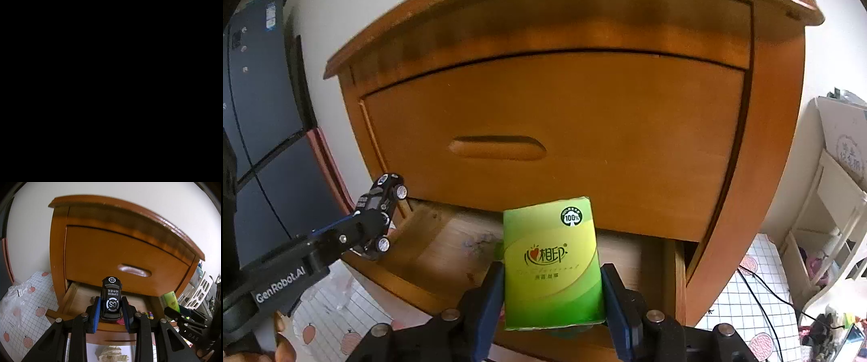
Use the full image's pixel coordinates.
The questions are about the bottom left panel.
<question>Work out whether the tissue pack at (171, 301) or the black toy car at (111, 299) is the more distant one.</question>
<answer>the tissue pack</answer>
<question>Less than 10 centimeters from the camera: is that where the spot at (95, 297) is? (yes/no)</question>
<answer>no</answer>
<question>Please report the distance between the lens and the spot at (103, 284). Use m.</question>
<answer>around 0.130 meters</answer>
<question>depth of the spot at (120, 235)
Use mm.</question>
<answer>around 168 millimeters</answer>
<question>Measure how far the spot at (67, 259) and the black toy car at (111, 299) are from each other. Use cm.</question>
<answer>around 16.2 centimeters</answer>
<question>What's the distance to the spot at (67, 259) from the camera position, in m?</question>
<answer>around 0.199 meters</answer>
